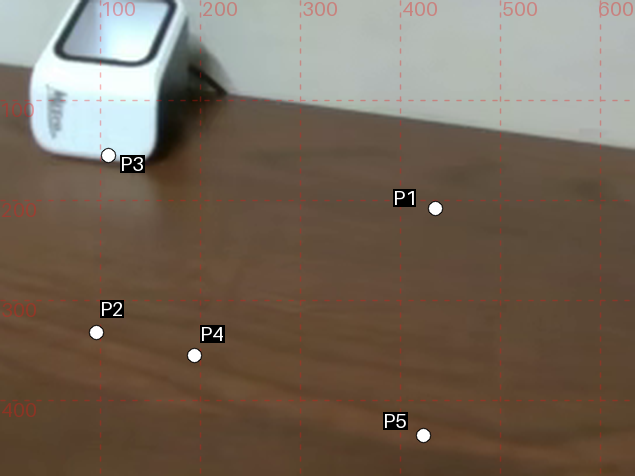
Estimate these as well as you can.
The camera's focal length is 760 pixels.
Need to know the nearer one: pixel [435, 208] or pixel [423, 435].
pixel [423, 435]
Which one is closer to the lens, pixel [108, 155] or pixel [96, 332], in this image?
pixel [96, 332]
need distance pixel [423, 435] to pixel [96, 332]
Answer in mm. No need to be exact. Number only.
163
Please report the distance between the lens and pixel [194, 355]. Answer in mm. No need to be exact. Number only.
359
